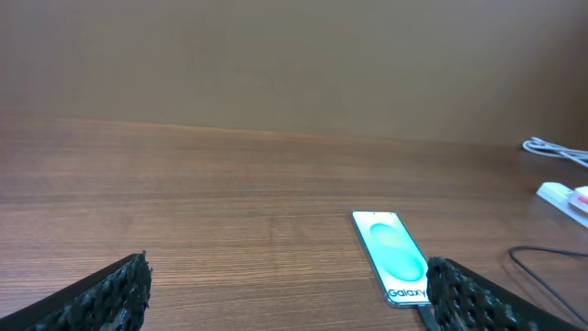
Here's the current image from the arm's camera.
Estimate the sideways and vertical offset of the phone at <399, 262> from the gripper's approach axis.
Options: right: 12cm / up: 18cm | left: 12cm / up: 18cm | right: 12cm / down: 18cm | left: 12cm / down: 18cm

right: 12cm / down: 18cm

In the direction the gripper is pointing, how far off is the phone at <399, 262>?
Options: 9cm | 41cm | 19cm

19cm

